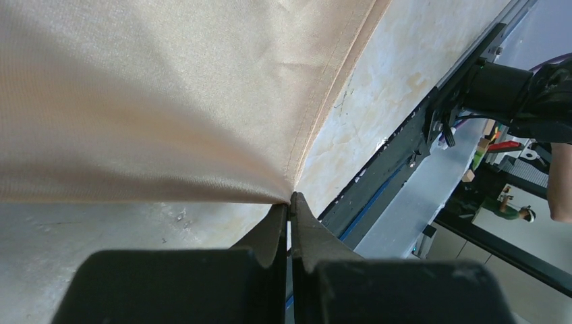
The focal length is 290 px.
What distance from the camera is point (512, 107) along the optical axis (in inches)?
12.89

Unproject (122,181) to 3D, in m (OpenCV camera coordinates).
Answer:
(-0.058, 0.007, 0.100)

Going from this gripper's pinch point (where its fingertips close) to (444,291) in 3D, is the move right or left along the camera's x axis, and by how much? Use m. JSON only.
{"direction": "right", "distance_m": 0.016}

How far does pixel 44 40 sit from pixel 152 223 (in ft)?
0.245

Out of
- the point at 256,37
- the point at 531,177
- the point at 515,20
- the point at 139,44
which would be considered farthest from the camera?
the point at 531,177

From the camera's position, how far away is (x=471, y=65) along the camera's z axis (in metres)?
0.347

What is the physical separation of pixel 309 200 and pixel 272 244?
138 millimetres

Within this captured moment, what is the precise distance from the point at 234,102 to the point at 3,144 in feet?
0.245

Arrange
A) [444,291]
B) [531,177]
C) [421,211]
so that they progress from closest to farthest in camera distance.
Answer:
[444,291] → [421,211] → [531,177]

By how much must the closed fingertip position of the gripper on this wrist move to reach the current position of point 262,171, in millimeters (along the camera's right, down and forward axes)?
(-15, -15, 4)

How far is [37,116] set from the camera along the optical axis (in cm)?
7.8

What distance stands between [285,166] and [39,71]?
0.115m

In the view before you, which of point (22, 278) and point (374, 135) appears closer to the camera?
point (22, 278)

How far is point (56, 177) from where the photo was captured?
0.278 feet

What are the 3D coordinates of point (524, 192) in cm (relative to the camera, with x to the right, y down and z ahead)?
(318.1, 41.7, 392.1)

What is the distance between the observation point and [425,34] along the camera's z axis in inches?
9.35

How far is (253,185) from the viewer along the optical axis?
0.147m

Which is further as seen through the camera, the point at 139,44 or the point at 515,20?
the point at 515,20

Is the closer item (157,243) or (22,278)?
(22,278)

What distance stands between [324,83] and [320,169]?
6.9cm

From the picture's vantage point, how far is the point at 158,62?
3.74 inches

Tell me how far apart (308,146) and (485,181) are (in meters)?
4.807

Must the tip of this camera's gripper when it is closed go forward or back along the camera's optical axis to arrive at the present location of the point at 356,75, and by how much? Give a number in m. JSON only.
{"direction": "forward", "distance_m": 0.038}

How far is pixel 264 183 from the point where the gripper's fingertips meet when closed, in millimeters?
17

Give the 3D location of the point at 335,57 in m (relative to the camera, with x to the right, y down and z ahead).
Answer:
(0.024, -0.057, 0.158)

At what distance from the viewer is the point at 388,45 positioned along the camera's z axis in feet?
0.661

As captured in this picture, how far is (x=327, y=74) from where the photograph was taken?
6.31 inches
